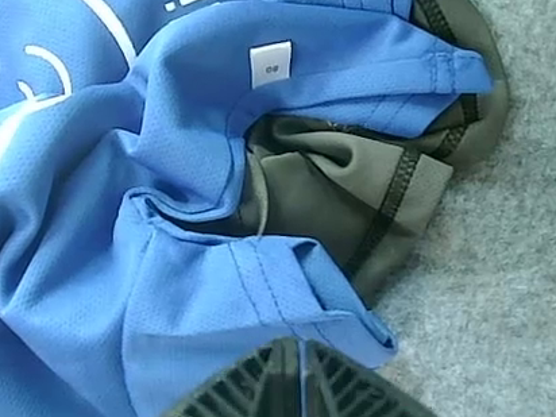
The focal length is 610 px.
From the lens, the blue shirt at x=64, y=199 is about 19 cm away.
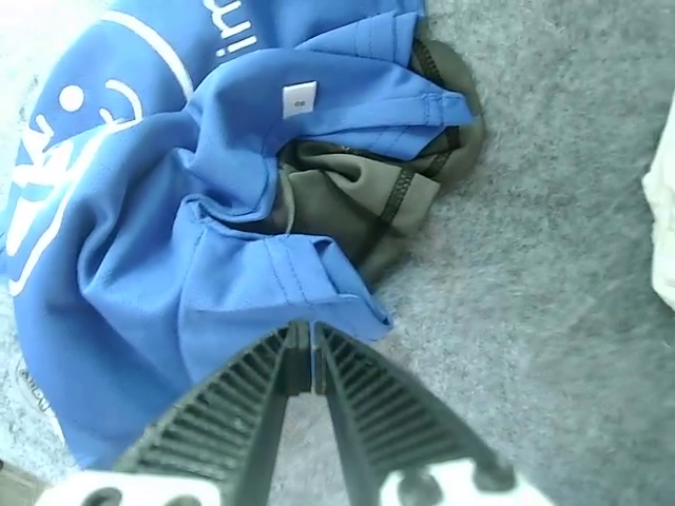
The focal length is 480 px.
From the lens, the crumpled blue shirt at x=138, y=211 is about 18 cm away.
